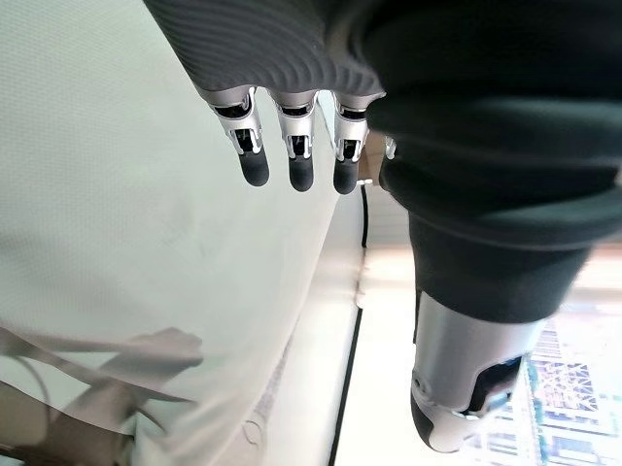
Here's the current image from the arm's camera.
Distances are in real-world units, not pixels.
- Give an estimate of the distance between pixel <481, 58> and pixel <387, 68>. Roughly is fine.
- 2 centimetres.
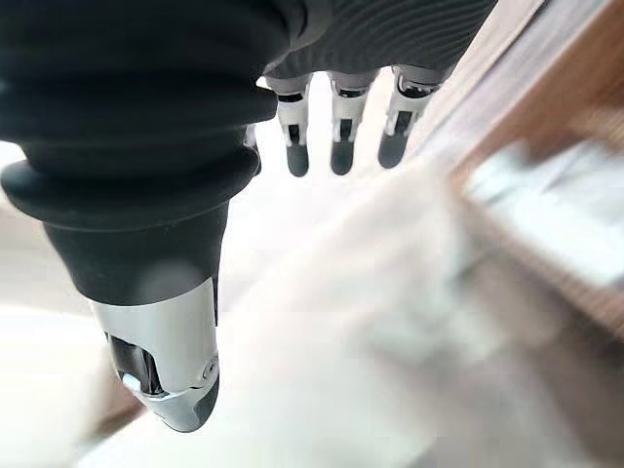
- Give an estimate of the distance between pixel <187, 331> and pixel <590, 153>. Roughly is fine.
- 44 centimetres.
